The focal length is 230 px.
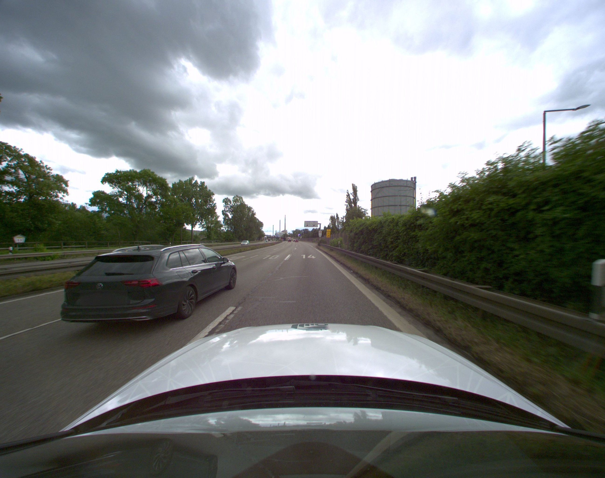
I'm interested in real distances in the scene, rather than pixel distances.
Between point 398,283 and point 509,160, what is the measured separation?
3.69 meters

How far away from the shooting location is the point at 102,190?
41960mm

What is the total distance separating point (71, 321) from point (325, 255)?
1851cm

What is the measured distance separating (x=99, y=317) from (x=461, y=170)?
6.56 m

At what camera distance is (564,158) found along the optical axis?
300 cm

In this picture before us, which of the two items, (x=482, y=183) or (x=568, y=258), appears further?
(x=482, y=183)

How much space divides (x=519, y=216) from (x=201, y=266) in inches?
237

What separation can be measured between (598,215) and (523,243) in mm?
978

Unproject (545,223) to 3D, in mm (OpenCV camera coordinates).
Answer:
(3324, -200, 3149)

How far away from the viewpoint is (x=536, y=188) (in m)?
3.33

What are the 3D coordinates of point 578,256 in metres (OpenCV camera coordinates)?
(3.34, 0.23, 2.78)

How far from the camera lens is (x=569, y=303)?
2749mm

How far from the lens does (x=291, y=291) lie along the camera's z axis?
263 inches

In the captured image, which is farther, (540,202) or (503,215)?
(503,215)

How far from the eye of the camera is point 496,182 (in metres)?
4.01

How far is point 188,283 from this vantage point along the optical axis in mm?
4541

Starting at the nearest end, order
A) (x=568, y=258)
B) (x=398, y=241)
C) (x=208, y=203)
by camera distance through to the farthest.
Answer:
(x=568, y=258) < (x=398, y=241) < (x=208, y=203)

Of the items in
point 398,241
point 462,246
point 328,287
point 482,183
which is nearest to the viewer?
point 482,183

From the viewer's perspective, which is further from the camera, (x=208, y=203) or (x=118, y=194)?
(x=208, y=203)

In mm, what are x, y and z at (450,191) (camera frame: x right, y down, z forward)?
(3122, -976, 4901)

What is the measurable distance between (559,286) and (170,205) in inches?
2131

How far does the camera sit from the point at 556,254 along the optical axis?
296cm

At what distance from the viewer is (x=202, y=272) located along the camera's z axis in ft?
17.1
